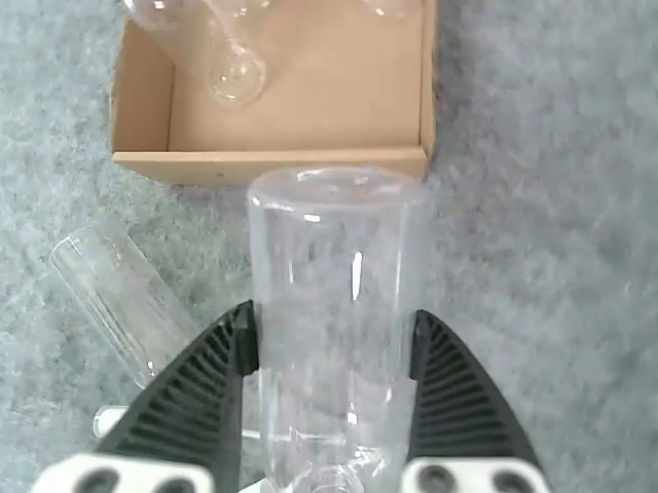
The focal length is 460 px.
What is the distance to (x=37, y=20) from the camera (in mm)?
323

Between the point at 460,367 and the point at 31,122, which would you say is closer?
the point at 460,367

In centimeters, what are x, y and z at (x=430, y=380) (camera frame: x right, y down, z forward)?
(2.0, 3.0, 10.3)

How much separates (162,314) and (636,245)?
263 millimetres

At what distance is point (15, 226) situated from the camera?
0.974 ft

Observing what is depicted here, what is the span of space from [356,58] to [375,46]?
0.014 m

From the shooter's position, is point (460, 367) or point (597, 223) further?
point (597, 223)

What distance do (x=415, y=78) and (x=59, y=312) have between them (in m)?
0.256

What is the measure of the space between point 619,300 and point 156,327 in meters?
0.253

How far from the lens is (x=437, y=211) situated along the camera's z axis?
26.0 centimetres

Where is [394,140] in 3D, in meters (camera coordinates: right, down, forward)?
(0.032, -0.062, 0.270)

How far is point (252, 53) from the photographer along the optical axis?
0.957 feet

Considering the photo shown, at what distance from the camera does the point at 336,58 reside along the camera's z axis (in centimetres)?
28.4

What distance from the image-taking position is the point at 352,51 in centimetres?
28.3

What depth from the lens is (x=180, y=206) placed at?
28.3 cm

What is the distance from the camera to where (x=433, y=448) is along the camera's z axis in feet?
0.277

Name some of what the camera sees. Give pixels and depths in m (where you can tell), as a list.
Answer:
- shallow brown cardboard box (272, 164): 0.227 m
- clear cylindrical plastic bottle (334, 257)

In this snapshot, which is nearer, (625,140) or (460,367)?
(460,367)
